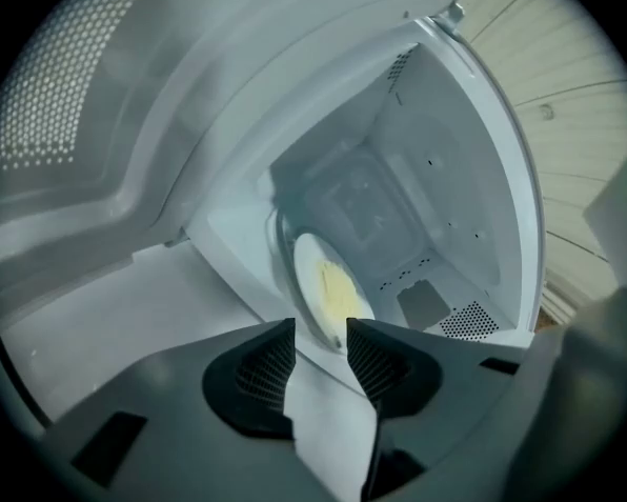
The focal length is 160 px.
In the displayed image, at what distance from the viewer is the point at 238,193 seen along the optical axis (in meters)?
0.10

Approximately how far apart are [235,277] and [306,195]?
25.2cm

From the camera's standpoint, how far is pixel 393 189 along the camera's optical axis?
29.0cm

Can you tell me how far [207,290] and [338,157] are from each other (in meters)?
0.28

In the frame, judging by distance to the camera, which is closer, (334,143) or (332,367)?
(332,367)

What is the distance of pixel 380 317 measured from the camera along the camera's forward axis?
10.95 inches

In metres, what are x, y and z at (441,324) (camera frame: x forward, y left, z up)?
(0.183, -0.186, -0.111)

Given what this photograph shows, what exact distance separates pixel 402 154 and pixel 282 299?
0.818 ft

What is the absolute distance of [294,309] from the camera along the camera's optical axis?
4.44 inches

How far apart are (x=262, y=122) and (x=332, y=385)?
22.8cm

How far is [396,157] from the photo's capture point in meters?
0.21

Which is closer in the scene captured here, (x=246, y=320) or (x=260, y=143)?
(x=260, y=143)

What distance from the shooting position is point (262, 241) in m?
0.13

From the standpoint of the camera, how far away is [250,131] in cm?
6.0

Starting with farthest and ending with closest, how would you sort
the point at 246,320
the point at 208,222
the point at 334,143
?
1. the point at 334,143
2. the point at 246,320
3. the point at 208,222

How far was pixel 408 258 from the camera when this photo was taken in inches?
13.66

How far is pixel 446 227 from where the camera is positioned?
0.21 m

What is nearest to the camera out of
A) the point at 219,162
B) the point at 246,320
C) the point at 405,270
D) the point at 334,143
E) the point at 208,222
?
the point at 219,162

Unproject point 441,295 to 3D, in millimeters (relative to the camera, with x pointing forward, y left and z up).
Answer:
(221, -217, -78)

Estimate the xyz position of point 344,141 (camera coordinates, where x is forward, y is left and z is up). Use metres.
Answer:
(0.215, -0.048, 0.173)

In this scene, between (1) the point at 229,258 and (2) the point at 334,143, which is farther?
(2) the point at 334,143

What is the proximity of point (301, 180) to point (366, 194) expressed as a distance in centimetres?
13.7

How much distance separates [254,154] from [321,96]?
0.05 m
